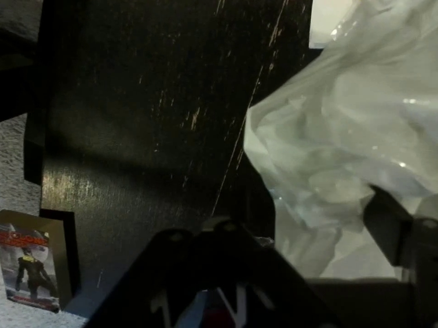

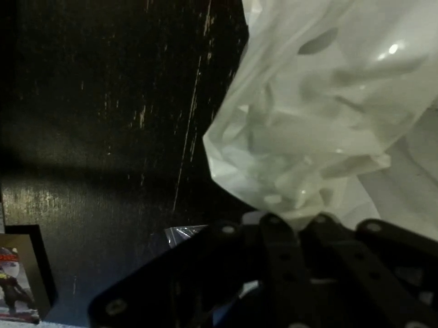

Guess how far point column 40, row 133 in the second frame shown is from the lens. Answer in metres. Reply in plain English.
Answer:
Looks like 0.479 m.
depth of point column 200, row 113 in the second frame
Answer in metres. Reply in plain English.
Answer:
Estimated at 0.463 m.
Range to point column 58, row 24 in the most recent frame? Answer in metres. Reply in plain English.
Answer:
Its depth is about 0.414 m.
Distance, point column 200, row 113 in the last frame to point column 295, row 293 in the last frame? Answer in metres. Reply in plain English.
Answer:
Around 0.397 m, point to point.
